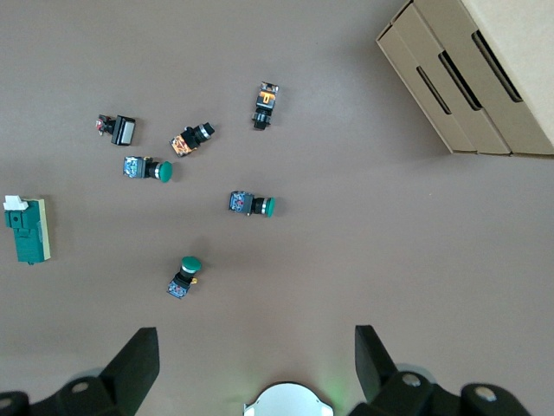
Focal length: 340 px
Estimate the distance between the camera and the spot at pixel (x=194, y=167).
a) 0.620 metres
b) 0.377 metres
a)

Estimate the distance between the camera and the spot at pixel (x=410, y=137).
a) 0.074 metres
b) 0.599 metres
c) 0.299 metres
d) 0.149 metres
b)

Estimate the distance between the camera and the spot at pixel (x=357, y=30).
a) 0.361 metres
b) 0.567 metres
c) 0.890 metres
b)

